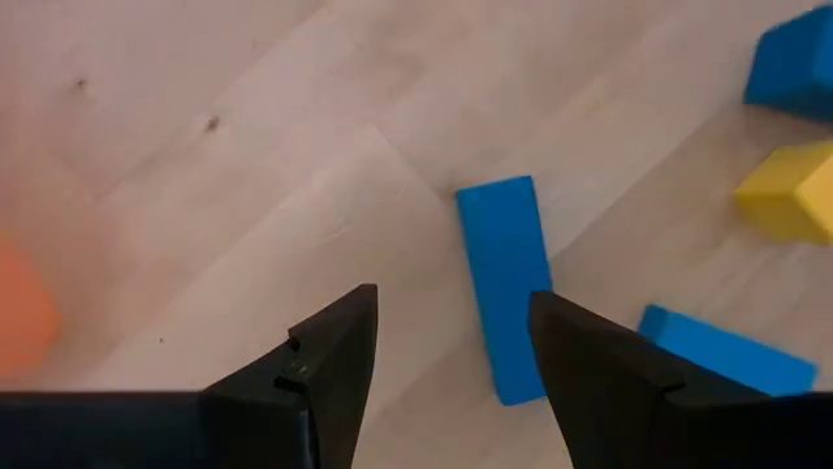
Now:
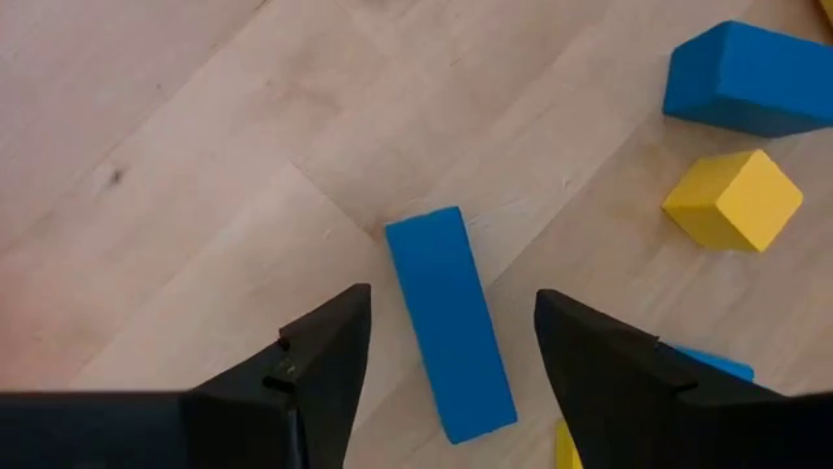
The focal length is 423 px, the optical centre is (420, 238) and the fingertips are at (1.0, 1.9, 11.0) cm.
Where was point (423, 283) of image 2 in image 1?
[491, 247]
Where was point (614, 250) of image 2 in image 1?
[681, 233]
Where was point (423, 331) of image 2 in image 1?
[488, 293]
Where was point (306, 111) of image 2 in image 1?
[392, 75]
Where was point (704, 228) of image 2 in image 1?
[777, 217]
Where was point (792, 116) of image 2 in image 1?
out of view
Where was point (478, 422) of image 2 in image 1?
[531, 386]
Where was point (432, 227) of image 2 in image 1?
[503, 195]
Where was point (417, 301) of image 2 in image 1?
[484, 264]
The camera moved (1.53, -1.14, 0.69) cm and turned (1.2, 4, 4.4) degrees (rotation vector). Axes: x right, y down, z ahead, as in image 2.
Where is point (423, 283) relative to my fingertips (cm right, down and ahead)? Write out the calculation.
Match in image 1: (491, 247)
Lens distortion: small
Corrected for the turn = (491, 247) rotated by (-1.2, -4, -4.4) degrees = (462, 251)
Parallax in x = 462 - 423 = 39 px
Pixels from centre = 462 - 420 = 42 px
Depth = (focal length * move right - pixels from centre * move ahead) / parallax = (423 * 1.53 - 42 * 0.69) / 39 = (647.19 - 28.98) / 39 = 618.21 / 39 = 15.9 cm
Right of the camera = (x - centre x) * depth / focal length = (423 - 420) * 15.9 / 423 = 0.1 cm
Down from the camera = (y - centre y) * depth / focal length = (283 - 238) * 15.9 / 423 = 1.7 cm
From the fingertips = (right, down, depth) - fingertips = (0.1, 1.7, 15.9) - (1.0, 1.9, 11.0) = (-0.9, -0.2, 4.9) cm
Between the fingers? no
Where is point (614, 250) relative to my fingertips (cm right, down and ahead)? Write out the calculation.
Match in image 1: (681, 233)
Lens distortion: small
Corrected for the turn = (681, 233) rotated by (-1.2, -4, -4.4) degrees = (641, 224)
Parallax in x = 641 - 614 = 27 px
Pixels from centre = 641 - 420 = 221 px
Depth = (focal length * move right - pixels from centre * move ahead) / parallax = (423 * 1.53 - 221 * 0.69) / 27 = (647.19 - 152.49) / 27 = 494.7 / 27 = 18.3 cm
Right of the camera = (x - centre x) * depth / focal length = (614 - 420) * 18.3 / 423 = 8.4 cm
Down from the camera = (y - centre y) * depth / focal length = (250 - 238) * 18.3 / 423 = 0.5 cm
From the fingertips = (right, down, depth) - fingertips = (8.4, 0.5, 18.3) - (1.0, 1.9, 11.0) = (7.4, -1.4, 7.3) cm
Between the fingers? no
